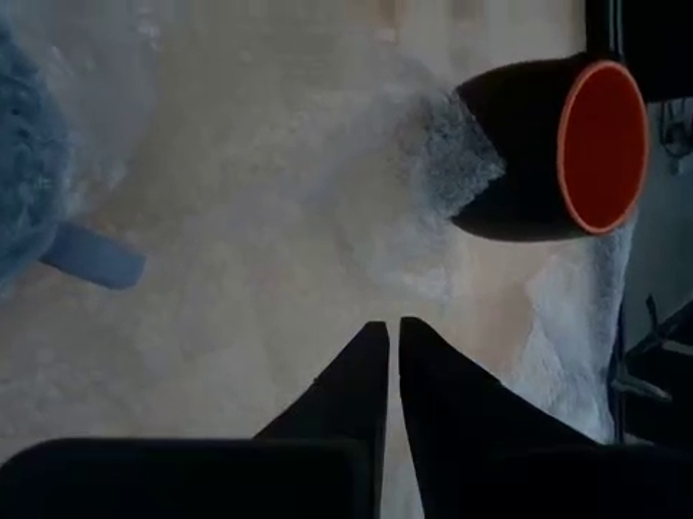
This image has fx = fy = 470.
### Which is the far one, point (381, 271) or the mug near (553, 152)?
Point (381, 271)

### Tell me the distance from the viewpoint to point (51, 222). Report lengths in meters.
0.115 meters

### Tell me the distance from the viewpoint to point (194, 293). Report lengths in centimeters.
23.6 centimeters

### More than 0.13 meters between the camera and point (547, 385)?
Yes

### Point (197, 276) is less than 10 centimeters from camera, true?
No

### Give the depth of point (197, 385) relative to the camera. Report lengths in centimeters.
24.3 centimeters

